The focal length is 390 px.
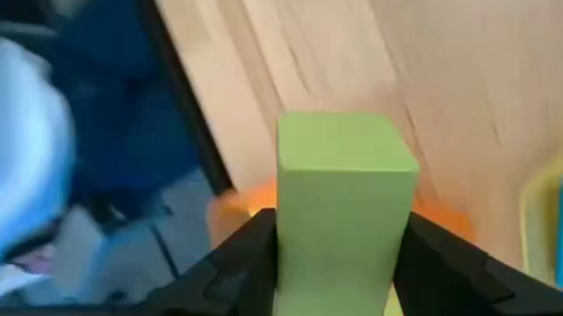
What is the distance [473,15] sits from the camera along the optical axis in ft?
0.672

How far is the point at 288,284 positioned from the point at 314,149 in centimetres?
3.4

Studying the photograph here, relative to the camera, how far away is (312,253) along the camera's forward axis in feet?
0.294

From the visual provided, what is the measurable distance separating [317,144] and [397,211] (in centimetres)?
2.3

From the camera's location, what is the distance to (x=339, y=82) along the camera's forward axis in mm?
268

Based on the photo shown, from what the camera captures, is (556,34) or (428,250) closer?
(428,250)

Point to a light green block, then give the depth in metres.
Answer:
(343,225), 0.085 metres

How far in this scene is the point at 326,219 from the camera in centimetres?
8.5

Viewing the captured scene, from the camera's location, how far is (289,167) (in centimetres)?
7.9

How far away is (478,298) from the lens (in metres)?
0.062

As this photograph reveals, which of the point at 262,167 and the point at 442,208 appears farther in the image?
the point at 262,167

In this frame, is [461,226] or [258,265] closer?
[258,265]

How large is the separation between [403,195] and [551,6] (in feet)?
0.554

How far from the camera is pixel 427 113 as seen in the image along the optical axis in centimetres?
23.8

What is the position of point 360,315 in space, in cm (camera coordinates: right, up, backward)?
(2.1, -4.2, -10.1)

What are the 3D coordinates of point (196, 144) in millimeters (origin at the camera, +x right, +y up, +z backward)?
(-84, 13, -386)

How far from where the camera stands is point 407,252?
0.090 metres
